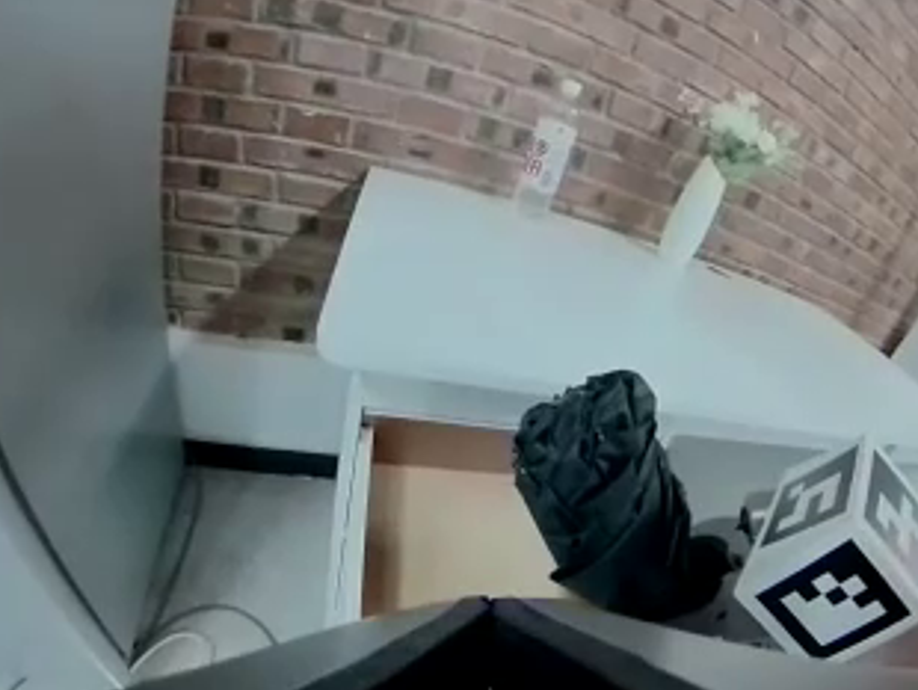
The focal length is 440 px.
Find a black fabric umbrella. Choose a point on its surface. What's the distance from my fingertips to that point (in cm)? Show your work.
Where the fingertips would meet: at (514, 585), depth ≈ 11.0 cm
Black fabric umbrella: at (599, 487), depth ≈ 21.8 cm
Forward = object depth − fingertip depth = 21.8 − 11.0 = 10.8 cm
Right of the fingertips ≈ 5.0 cm
Down from the fingertips ≈ 0.1 cm
Distance = √(forward² + right² + down²) = √(10.8² + 5.0² + 0.1²) = 11.9 cm
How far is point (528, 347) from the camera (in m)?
0.342
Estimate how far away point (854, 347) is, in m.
0.835
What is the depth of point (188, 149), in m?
0.631
